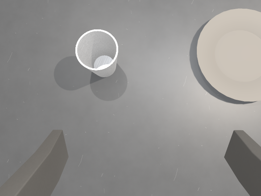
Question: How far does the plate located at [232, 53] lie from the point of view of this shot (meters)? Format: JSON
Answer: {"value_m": 0.399}

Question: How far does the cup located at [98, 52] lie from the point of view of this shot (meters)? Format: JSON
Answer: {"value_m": 0.381}

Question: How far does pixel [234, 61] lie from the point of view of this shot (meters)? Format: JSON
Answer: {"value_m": 0.396}

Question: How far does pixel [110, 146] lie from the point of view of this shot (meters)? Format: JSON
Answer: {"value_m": 0.375}

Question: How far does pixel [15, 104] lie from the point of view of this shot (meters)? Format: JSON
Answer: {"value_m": 0.387}

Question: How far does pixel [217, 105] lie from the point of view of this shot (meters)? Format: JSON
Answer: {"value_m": 0.386}

